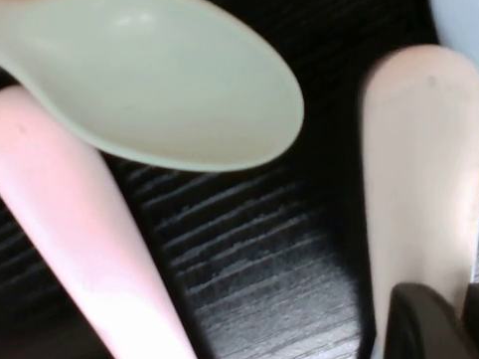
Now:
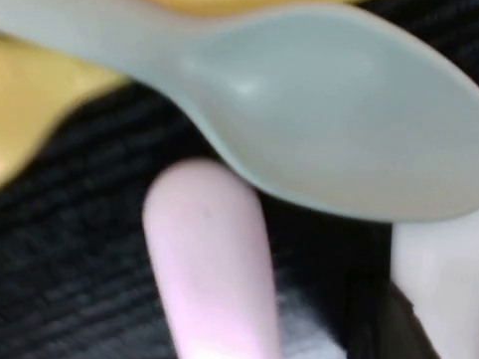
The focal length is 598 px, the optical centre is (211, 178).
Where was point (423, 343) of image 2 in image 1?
on the gripper
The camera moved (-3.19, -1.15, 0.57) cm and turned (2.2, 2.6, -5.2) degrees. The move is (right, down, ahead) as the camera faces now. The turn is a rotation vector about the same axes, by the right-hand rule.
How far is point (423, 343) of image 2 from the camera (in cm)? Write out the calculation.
Match in image 1: it moves with the camera, so can't triangulate
Depth ~ 8.8 cm
